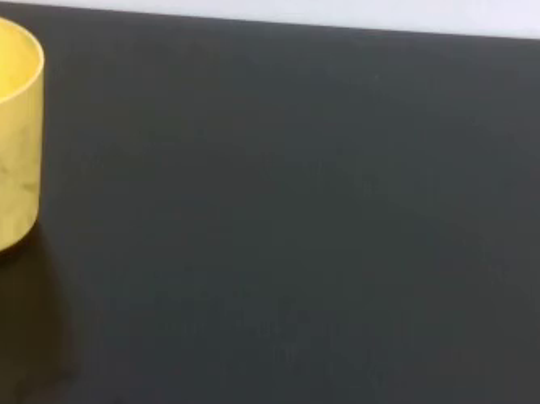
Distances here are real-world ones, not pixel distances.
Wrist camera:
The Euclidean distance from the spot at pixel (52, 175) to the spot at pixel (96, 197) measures 3.0cm.
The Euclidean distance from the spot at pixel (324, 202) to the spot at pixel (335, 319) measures 8.6cm.
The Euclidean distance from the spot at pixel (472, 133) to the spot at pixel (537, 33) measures 16.4cm.
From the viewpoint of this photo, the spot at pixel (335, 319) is 45.3cm away.
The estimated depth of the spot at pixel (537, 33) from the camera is 71.1cm.
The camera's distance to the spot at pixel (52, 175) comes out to 51.7cm.
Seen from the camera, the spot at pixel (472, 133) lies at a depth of 58.7cm.
